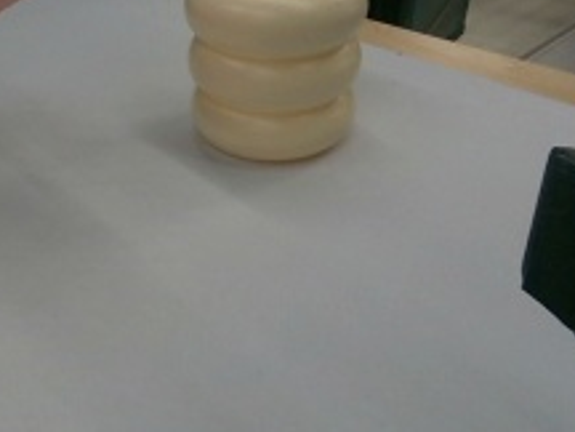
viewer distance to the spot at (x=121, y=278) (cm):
26.5
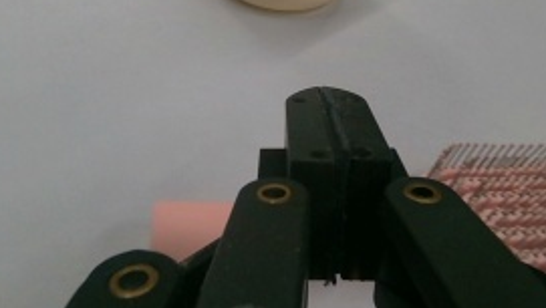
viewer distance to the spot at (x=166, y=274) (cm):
6.2
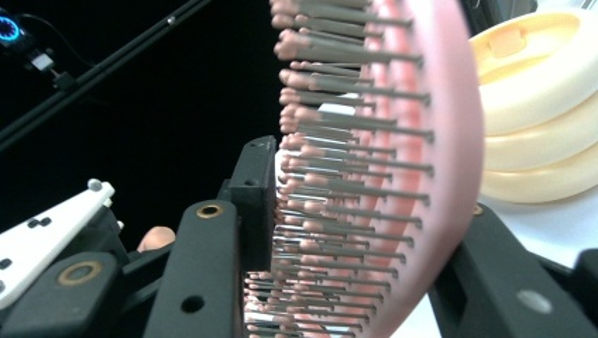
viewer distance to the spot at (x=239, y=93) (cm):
117.6
